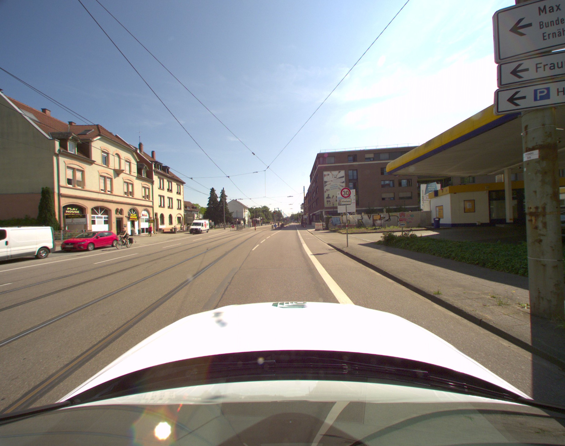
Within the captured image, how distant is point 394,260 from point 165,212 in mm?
43540

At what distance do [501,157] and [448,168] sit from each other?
2.88 meters

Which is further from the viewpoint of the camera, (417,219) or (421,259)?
(417,219)

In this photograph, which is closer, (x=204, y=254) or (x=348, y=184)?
(x=204, y=254)

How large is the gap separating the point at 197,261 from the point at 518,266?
10179mm

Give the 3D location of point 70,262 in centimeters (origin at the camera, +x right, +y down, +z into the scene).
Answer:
(-1080, 200, 1058)

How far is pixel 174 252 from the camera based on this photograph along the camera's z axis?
40.1 feet

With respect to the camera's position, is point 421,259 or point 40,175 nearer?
point 421,259

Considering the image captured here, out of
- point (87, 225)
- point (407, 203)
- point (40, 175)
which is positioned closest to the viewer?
point (40, 175)

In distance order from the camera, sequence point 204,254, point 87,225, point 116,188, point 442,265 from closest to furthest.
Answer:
point 442,265, point 204,254, point 87,225, point 116,188

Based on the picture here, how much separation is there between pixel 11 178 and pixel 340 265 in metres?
32.4

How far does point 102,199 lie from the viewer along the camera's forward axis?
86.3 ft

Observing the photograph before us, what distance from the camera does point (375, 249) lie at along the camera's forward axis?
1013cm

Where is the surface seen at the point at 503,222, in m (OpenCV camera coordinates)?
(17.42, 0.08, 16.93)

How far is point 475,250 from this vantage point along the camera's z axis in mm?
6810

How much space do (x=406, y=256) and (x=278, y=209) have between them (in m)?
40.2

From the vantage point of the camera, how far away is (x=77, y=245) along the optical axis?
15591 mm

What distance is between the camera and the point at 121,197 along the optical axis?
29.7 meters

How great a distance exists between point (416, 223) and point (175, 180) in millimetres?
44919

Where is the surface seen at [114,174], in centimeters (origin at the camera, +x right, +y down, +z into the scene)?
(-2336, -636, 2870)

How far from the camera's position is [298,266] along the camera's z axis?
7.37 metres

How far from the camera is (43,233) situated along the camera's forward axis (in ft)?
42.3

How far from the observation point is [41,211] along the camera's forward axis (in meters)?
19.9
